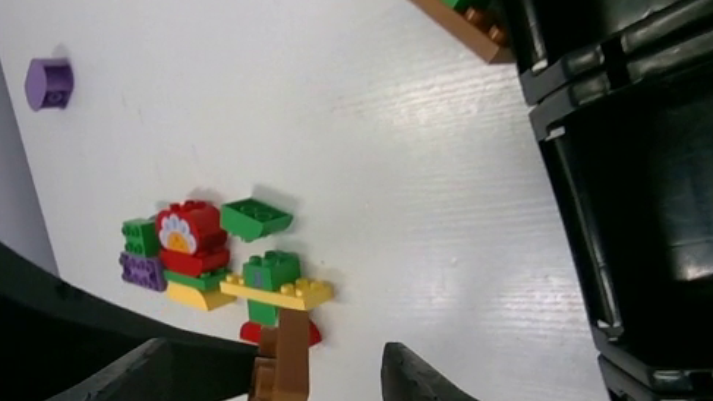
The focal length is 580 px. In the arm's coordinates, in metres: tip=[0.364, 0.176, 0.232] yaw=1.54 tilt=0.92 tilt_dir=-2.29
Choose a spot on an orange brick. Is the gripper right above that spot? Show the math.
Orange brick: at (284, 394)
Spot straight below the gripper: (564, 230)
Error right in the image ≈ -0.003 m
Error up in the image ≈ -0.015 m
Image right, in the arm's axes = (cos(yaw), sin(yaw)) = (cos(1.54), sin(1.54)) = (0.031, 1.000)
Image up, in the arm's axes = (-sin(yaw), cos(yaw)) = (-1.000, 0.031)
Move = error right * image right + error up * image up = -0.003 * (0.031, 1.000) + (-0.015) * (-1.000, 0.031) = (0.015, -0.003) m
Goal = tip + move = (0.364, 0.176) + (0.015, -0.003) = (0.379, 0.173) m
Length of the move = sqrt(0.015^2 + (-0.003)^2) = 0.015 m
Lined up (within 0.02 m)? 0.015 < 0.02, so yes
